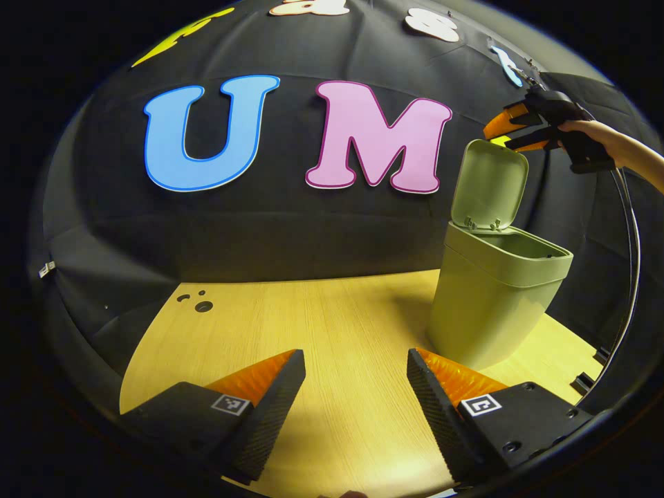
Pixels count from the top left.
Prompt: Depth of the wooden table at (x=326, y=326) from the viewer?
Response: 449mm.

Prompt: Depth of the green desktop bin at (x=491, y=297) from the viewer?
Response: 241mm.

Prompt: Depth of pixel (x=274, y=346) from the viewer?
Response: 380mm.

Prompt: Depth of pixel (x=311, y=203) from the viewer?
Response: 500mm.

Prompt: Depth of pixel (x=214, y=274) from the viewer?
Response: 559mm.

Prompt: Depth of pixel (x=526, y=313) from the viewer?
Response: 233mm.

